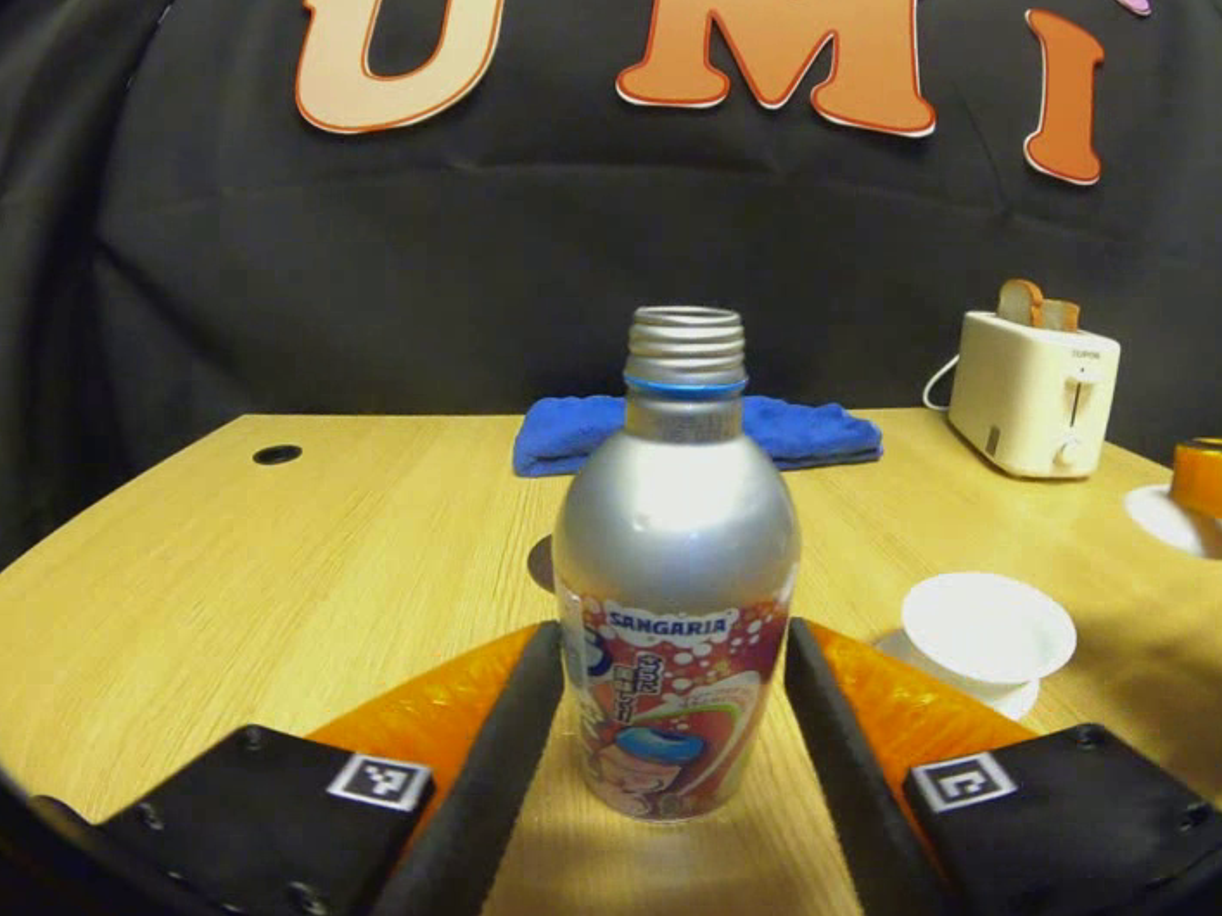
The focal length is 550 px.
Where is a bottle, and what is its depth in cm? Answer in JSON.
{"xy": [676, 559], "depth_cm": 10.8}
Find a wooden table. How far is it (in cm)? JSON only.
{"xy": [317, 550], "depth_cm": 30.1}
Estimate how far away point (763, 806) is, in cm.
15.0
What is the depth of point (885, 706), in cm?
9.7
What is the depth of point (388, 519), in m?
0.35
